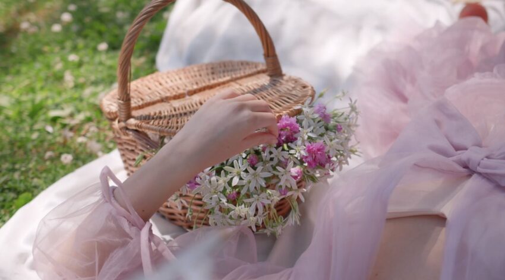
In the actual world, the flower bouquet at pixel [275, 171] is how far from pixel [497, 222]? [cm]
27.5 centimetres
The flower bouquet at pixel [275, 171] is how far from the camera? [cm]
95.3 centimetres
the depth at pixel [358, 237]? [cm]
83.4 centimetres
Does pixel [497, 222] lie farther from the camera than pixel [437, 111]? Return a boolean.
false
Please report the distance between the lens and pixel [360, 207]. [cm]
84.7 centimetres
